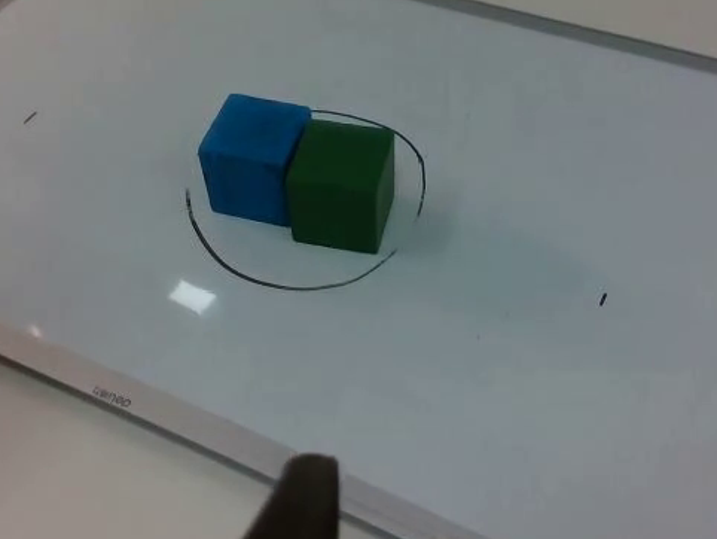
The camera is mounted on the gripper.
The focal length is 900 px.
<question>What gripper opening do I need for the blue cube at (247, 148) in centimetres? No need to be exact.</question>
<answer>5 cm</answer>
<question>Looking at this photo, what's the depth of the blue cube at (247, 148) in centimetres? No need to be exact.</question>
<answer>48 cm</answer>
